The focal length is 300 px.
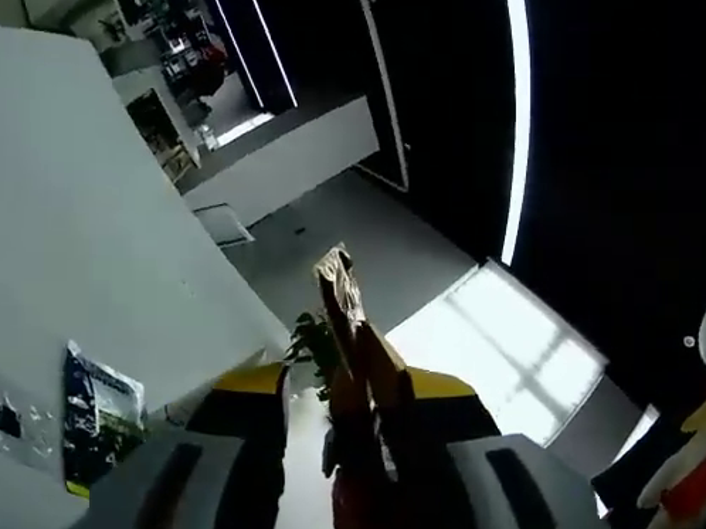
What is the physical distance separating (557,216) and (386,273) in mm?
1815

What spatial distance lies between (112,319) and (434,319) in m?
2.721

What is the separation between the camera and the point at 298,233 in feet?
12.219

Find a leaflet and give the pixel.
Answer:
[98,413]

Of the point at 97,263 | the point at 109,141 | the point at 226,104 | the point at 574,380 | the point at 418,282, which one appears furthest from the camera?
the point at 226,104

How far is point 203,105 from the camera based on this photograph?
3093 mm

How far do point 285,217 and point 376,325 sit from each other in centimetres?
198.7

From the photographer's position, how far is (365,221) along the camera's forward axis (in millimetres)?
3665

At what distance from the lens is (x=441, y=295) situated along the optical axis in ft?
9.443

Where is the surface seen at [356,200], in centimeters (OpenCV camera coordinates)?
(4.8, -84.3, 390.8)

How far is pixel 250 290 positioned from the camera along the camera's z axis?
4.658ft

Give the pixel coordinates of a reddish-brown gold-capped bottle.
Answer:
(350, 321)

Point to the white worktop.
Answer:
(13, 221)

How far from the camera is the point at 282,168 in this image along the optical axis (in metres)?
2.936

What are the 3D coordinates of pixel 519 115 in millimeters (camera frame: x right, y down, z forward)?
(1069, -909, 1508)

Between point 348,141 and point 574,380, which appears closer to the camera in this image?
point 574,380

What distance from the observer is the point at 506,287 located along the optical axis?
8.930ft

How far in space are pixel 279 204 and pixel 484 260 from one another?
231.3cm

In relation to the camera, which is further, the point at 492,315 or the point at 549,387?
the point at 492,315

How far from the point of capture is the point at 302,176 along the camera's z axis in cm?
313.0
